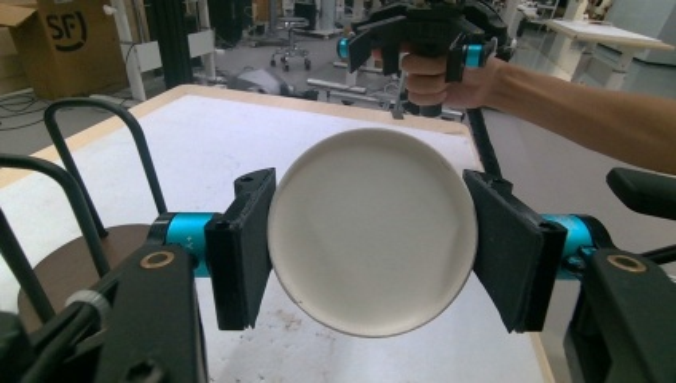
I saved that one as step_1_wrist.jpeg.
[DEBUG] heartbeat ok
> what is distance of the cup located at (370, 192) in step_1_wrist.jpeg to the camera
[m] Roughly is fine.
Looks like 0.10 m.
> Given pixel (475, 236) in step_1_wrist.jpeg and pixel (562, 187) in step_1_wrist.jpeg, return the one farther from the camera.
It would be pixel (562, 187) in step_1_wrist.jpeg.
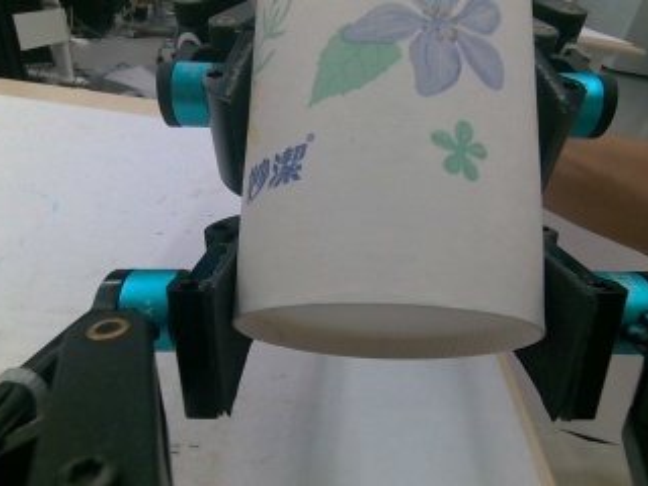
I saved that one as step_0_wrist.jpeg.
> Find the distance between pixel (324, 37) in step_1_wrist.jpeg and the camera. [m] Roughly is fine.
Around 4.40 m.
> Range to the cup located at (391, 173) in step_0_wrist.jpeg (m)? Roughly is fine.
0.07 m, roughly.
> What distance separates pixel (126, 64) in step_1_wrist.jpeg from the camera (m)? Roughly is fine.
Its depth is about 1.96 m.
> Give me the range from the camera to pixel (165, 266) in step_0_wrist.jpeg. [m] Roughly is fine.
That's 0.28 m.
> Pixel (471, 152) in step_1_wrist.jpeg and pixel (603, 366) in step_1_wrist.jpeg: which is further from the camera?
Pixel (471, 152) in step_1_wrist.jpeg is further.
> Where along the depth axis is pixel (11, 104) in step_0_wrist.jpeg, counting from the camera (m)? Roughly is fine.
0.48 m or so.
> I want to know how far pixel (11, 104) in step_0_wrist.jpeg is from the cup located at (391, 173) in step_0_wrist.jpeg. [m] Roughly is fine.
0.56 m
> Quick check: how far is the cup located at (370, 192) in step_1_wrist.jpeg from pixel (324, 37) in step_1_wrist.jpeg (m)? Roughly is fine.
4.74 m
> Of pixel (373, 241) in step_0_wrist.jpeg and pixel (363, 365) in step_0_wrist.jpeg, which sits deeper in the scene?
My answer is pixel (363, 365) in step_0_wrist.jpeg.
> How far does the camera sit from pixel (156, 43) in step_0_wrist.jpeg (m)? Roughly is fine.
3.41 m from the camera.
